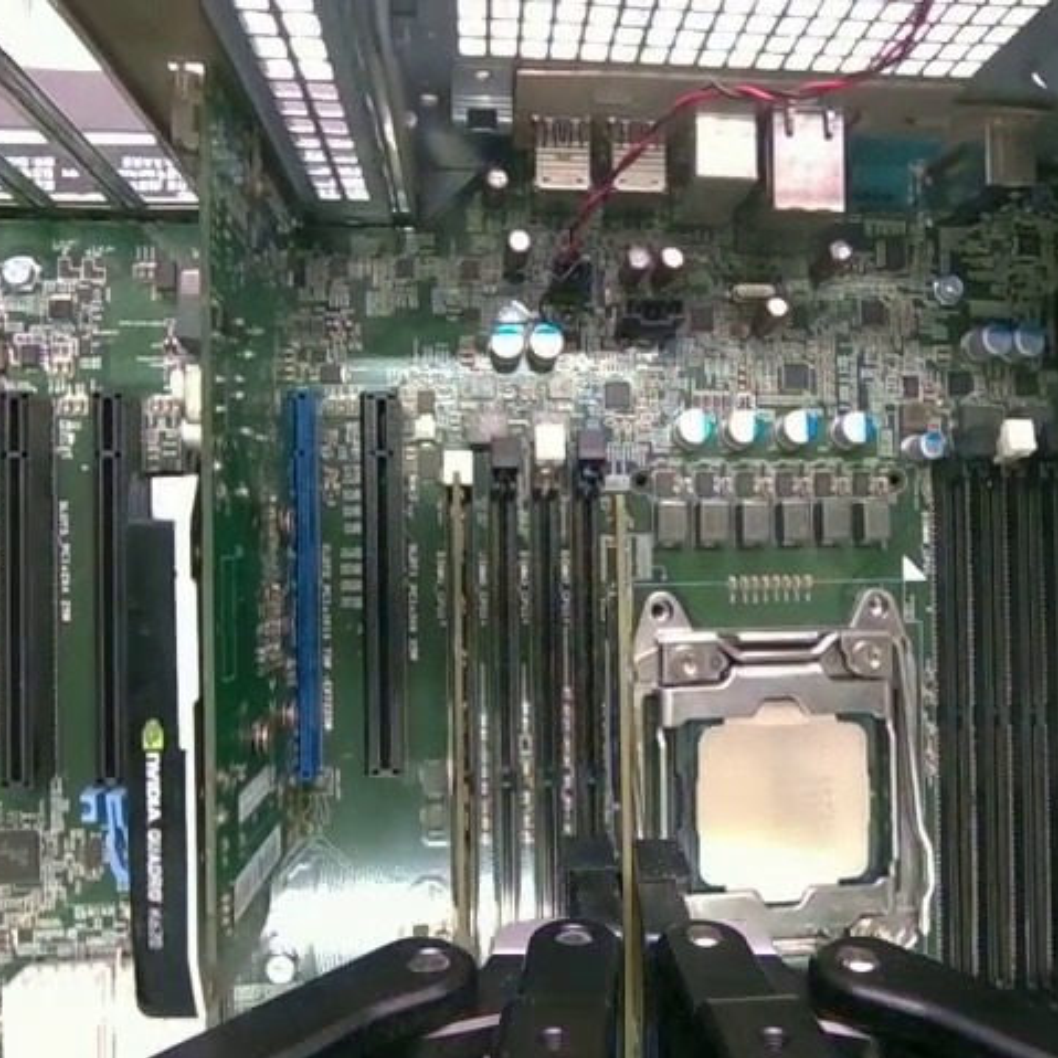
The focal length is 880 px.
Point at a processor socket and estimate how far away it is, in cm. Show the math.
Position in the image: (794, 774)
Opposite edges: (774, 629), (795, 951)
Span in the image = √((795 − 774)² + (951 − 629)²) = 323 px
Physical span ≈ 7.9 cm
Depth = focal length × physical span / span in the image = 880 × 7.9 / 323 = 21.5 cm
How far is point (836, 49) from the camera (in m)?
0.18
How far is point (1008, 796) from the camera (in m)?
0.22
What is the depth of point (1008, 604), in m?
0.23
